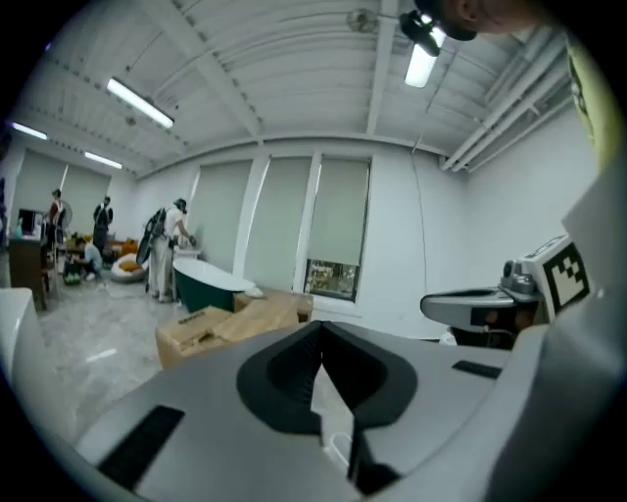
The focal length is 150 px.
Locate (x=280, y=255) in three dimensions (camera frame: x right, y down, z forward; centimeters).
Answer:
(-48.3, 7.1, 203.5)

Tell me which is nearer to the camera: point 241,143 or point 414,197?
point 414,197

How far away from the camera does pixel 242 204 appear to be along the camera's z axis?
2204 millimetres

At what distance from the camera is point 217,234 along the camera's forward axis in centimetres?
225.2

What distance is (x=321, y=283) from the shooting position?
6.824 ft

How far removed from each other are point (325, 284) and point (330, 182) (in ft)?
4.83

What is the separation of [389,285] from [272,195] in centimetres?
205.9

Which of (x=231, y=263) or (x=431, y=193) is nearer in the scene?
(x=431, y=193)

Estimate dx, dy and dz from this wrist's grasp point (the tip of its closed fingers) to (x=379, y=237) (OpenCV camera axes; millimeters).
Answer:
(798, -211, 1652)

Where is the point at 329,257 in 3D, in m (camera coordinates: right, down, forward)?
(0.193, 0.095, 1.967)

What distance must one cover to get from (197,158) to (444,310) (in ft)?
13.51

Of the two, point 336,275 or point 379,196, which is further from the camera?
point 336,275

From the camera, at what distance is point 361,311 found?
1751 mm

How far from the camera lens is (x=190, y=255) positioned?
1.99 metres

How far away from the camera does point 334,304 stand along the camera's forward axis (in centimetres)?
184.0

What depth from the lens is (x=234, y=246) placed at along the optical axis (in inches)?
85.90

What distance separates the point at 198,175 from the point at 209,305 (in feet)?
8.92

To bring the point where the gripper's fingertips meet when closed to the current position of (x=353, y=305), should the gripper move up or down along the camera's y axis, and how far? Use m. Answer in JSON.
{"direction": "down", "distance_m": 0.676}

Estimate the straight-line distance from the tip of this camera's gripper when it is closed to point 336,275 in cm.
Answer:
198.1

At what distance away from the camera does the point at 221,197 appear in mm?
2288

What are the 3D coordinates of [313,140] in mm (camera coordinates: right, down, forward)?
(-19, -1689, 1971)

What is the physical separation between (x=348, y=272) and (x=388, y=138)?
193.6cm

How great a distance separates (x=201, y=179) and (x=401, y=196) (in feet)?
11.84

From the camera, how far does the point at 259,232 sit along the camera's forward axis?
211.4 centimetres

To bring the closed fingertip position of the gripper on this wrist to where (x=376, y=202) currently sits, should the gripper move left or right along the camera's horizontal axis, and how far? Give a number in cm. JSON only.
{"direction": "right", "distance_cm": 78.8}
